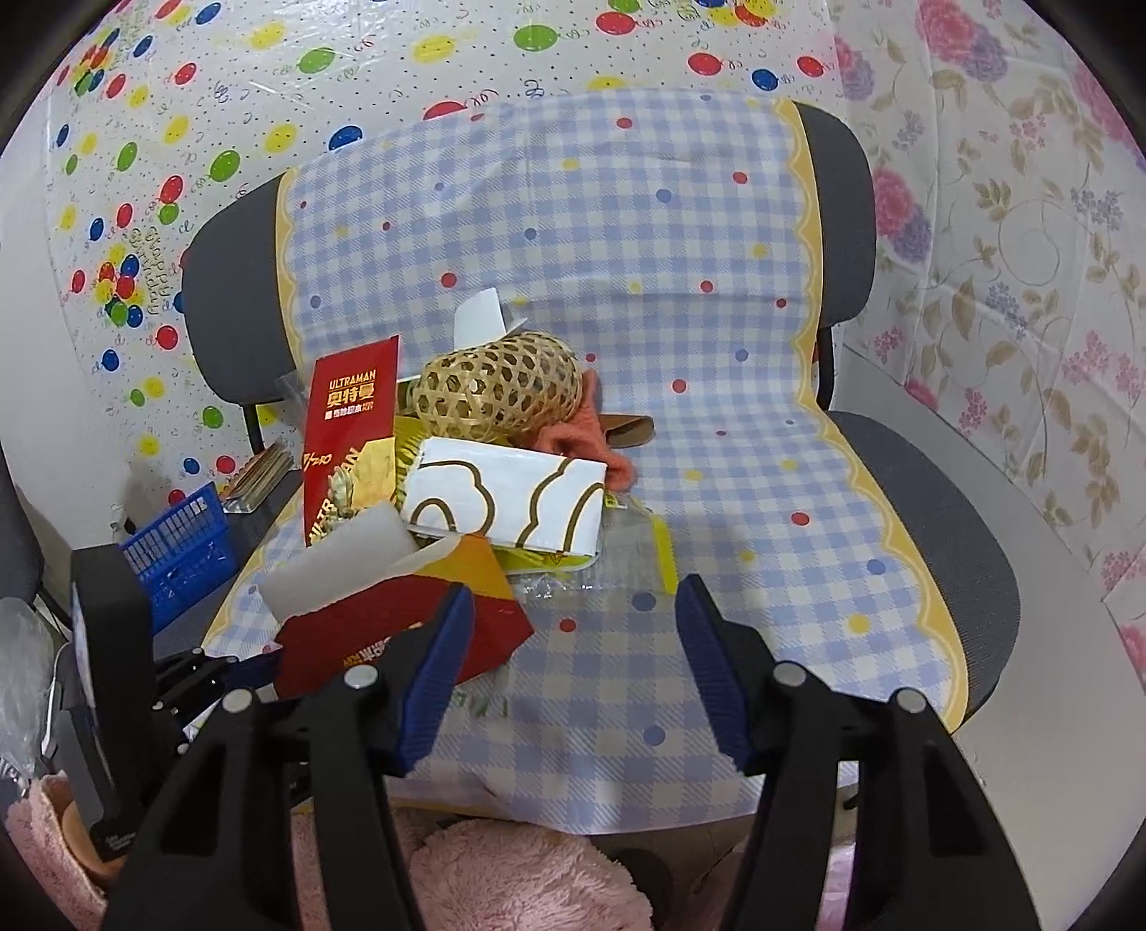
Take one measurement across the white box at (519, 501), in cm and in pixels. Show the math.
Actual span: about 12.4 cm
Opposite edges: (405, 482), (601, 516)
Apparent span = sqrt((601 - 405)^2 + (516 - 482)^2) = 199 px
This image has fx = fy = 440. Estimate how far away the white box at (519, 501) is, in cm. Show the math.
Depth = focal length * actual span / apparent span = 440 * 12.4 / 199 = 27.4 cm
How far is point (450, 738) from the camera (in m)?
0.198
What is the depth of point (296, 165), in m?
0.358
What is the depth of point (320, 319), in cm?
39.8
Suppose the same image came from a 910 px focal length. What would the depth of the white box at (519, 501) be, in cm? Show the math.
Depth = focal length * actual span / apparent span = 910 * 12.4 / 199 = 56.7 cm
